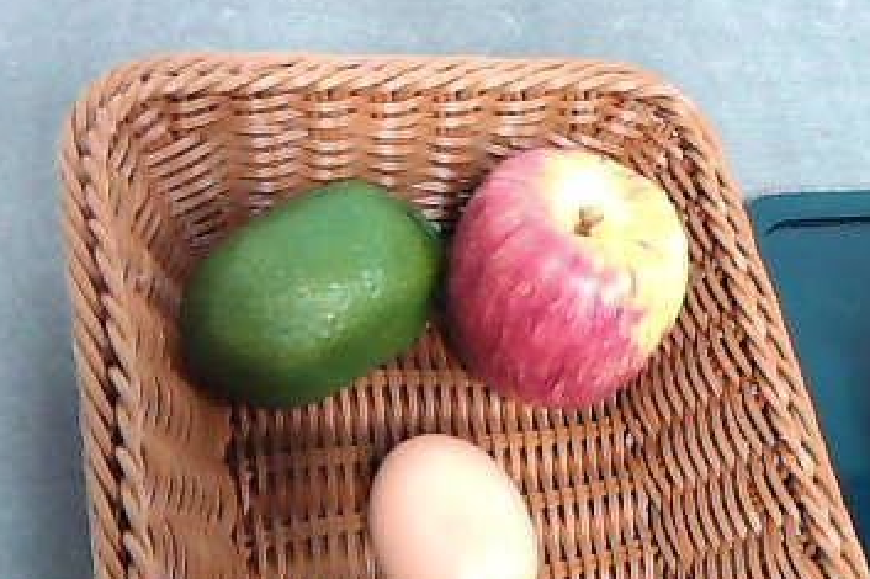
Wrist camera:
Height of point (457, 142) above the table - 49 mm
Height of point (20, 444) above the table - 0 mm
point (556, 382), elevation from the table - 50 mm
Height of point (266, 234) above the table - 67 mm
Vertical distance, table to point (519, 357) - 54 mm
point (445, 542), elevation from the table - 48 mm
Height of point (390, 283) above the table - 61 mm
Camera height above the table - 328 mm
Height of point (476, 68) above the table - 66 mm
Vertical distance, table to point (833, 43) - 0 mm
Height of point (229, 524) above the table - 17 mm
